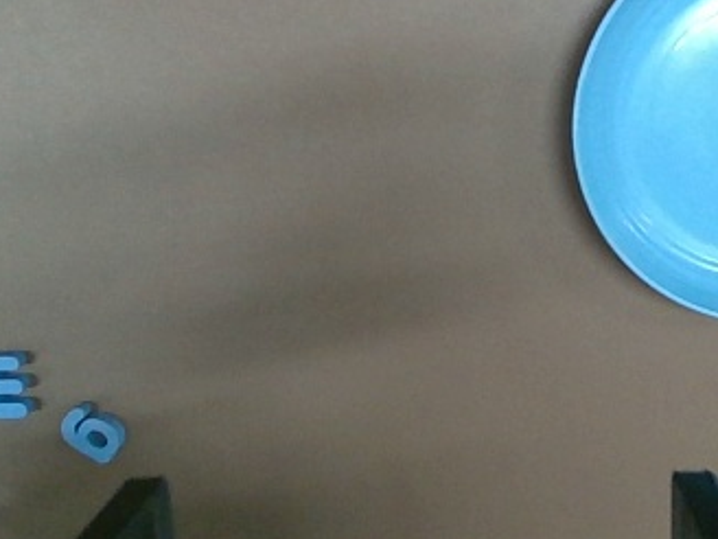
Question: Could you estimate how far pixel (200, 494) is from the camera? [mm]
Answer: about 511 millimetres

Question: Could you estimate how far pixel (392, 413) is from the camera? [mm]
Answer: about 475 millimetres

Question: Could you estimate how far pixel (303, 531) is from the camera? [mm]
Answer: about 508 millimetres

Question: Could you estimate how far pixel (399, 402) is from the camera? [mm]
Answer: about 472 millimetres

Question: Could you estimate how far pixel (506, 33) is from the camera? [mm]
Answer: about 400 millimetres

